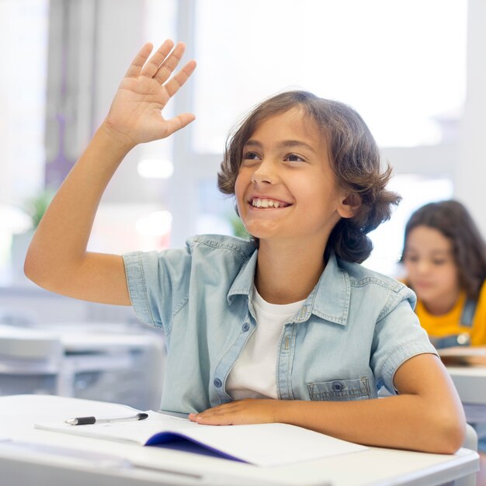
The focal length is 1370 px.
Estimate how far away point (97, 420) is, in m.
1.608
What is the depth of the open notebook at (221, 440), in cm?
151.8
